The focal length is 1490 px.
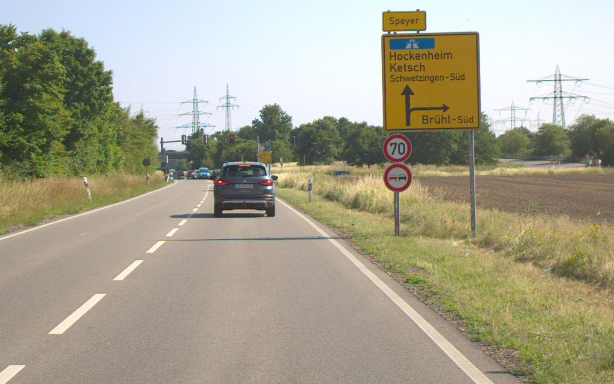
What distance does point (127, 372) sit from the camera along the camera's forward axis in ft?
35.2

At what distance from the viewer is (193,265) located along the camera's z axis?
2174cm

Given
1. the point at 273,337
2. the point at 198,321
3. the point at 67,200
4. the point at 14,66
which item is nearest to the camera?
the point at 273,337

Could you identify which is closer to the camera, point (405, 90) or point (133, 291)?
point (133, 291)

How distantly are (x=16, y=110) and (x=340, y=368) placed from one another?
54845 millimetres

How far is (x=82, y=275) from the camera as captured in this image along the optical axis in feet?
64.4

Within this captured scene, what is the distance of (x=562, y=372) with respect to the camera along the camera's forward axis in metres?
10.5

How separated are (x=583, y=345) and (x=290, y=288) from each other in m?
5.93

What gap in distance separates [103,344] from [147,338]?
0.59 metres

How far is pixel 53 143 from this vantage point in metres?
67.1

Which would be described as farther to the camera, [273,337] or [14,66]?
[14,66]

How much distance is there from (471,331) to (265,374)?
3242mm

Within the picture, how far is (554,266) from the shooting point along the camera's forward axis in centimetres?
2152

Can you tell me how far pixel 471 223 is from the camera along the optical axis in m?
34.5

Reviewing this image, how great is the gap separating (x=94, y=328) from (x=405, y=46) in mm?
18146

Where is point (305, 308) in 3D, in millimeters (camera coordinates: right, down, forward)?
(-12, 1192, 15402)

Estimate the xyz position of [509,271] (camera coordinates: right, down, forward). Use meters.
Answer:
(2.82, 1.09, 20.88)

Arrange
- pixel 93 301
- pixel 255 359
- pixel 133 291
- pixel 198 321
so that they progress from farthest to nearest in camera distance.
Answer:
pixel 133 291
pixel 93 301
pixel 198 321
pixel 255 359

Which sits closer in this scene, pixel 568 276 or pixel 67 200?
pixel 568 276

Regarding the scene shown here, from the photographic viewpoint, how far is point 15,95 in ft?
220

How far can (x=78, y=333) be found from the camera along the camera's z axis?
43.2 ft

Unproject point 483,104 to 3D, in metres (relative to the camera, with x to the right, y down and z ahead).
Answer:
(3.62, -1.78, 30.73)

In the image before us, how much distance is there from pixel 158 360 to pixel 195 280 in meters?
7.63
